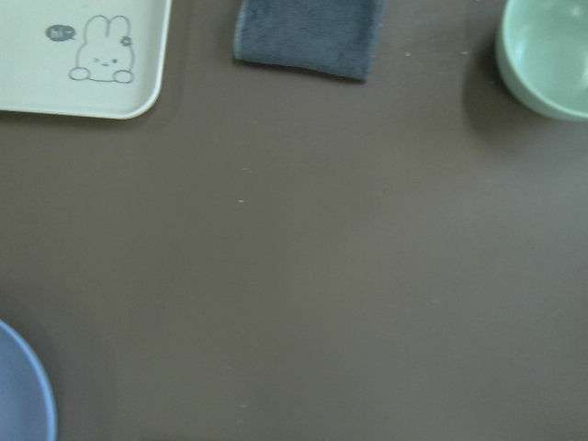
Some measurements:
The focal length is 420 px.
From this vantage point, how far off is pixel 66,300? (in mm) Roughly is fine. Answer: 377 mm
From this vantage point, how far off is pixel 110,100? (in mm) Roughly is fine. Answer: 382 mm
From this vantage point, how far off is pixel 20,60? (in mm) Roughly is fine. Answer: 390 mm
